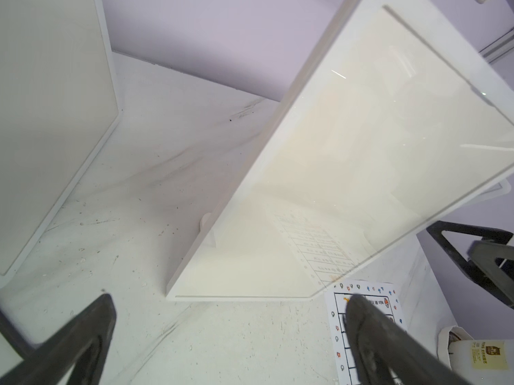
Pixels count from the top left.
> What forward advance puts the fingertips level with the empty narrow rack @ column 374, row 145 in centimeters? Reply in plain English.
Approximately 8.4 cm.
> Lateral offset direction of the empty narrow rack relative to the TCP: left or right? Reply in plain English.
For the empty narrow rack, it's right.
> The empty narrow rack: how far above or below the gripper axis, as the wrist camera sees it in centimeters? Reply in plain English.
3.6 cm up.
